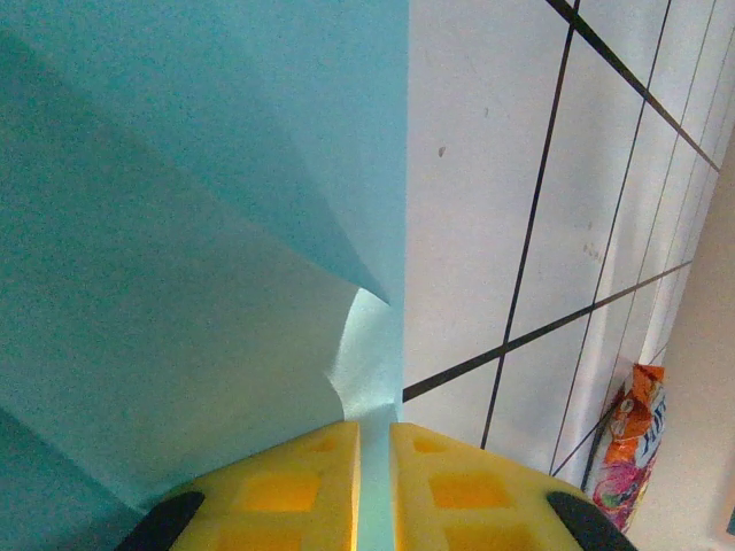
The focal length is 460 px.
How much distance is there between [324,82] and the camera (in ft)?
0.23

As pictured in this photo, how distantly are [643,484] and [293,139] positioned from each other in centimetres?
40.6

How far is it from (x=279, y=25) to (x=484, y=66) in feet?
0.18

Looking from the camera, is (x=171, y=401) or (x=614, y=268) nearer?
(x=171, y=401)

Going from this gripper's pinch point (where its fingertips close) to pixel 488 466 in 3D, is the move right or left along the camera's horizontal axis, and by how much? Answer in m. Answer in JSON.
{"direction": "right", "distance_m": 0.018}

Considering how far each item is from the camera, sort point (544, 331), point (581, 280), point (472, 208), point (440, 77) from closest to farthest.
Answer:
1. point (440, 77)
2. point (472, 208)
3. point (544, 331)
4. point (581, 280)

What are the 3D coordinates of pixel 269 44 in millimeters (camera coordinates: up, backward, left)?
(31, -60, 13)

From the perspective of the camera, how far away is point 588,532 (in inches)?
2.17

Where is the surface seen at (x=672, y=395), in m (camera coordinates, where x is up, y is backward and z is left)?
(-0.155, -0.595, -0.406)

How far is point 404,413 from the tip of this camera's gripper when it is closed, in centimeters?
2.0

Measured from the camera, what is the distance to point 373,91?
7.7 centimetres

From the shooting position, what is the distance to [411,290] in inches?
3.96

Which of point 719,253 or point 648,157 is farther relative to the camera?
point 719,253

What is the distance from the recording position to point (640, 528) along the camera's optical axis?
64.4 cm

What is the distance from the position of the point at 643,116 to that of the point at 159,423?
0.765 ft

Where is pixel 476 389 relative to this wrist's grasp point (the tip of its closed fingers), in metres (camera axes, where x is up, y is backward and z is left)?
(-0.001, -0.048, -0.033)

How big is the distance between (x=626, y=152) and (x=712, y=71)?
0.600 ft

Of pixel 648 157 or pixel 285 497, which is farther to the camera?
pixel 648 157

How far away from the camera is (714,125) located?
1.247 feet

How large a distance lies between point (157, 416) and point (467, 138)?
8.3 centimetres

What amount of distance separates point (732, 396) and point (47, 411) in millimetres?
714

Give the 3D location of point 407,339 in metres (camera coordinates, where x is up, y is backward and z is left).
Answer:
(-0.014, -0.104, -0.010)

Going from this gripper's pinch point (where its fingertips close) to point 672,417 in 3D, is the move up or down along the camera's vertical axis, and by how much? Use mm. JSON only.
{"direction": "down", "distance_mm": 151}

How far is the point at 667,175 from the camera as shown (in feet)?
0.93

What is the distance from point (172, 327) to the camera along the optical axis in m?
0.06

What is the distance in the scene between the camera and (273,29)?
60mm

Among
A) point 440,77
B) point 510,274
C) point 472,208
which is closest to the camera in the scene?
point 440,77
